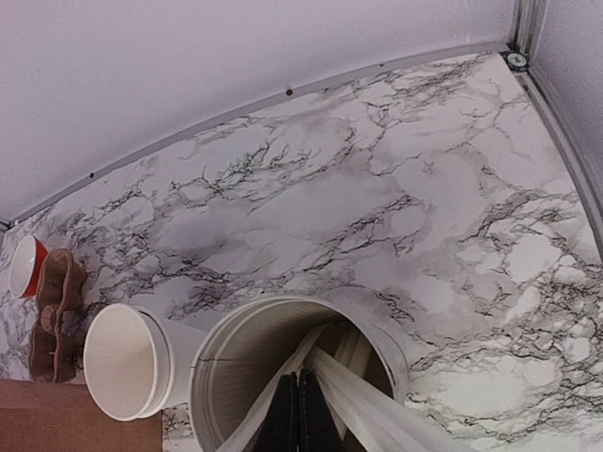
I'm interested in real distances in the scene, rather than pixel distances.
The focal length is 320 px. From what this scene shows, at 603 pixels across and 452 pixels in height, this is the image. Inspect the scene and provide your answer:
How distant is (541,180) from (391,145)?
16.4cm

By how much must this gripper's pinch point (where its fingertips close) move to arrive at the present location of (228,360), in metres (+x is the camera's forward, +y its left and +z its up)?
(0.079, 0.038, -0.026)

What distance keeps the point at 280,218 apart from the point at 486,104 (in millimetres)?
266

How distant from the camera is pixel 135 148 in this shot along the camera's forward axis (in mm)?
492

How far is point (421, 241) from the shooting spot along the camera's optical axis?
281mm

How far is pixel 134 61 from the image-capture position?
0.348 m

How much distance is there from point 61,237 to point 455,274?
614mm

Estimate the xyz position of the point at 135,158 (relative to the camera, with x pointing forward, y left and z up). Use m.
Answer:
(0.481, 0.258, 0.106)

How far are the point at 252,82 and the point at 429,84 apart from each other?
0.229 meters

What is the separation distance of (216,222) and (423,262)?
0.230 meters

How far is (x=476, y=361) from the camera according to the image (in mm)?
226

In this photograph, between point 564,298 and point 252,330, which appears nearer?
point 252,330

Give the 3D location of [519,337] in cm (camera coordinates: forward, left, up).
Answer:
(21.8, -19.2, -9.7)

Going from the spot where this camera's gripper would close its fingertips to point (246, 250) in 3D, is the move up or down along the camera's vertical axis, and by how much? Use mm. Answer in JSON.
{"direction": "up", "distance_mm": 24}

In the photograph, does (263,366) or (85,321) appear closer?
(263,366)

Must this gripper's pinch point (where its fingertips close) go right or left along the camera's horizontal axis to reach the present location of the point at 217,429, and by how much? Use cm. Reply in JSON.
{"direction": "left", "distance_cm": 4.2}

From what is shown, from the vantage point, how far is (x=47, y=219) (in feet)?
1.766

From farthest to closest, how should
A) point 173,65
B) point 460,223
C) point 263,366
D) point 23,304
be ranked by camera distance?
1. point 23,304
2. point 173,65
3. point 460,223
4. point 263,366

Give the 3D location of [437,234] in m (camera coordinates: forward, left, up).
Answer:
(0.278, -0.132, -0.011)

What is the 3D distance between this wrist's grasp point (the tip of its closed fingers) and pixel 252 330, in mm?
89

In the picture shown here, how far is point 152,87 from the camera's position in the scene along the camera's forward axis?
0.393m

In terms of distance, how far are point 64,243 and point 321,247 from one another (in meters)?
0.468

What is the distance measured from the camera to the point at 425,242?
280mm

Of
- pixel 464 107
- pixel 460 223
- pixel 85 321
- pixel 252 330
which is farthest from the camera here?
pixel 85 321

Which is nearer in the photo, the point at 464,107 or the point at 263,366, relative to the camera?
the point at 263,366

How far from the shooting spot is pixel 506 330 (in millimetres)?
225

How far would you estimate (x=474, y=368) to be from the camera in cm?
22.4
